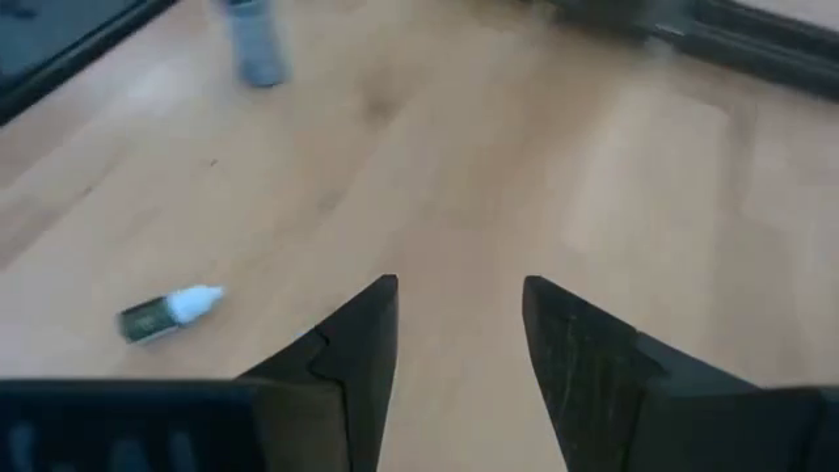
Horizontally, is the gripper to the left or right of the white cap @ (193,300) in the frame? right
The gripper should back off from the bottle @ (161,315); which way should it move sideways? right
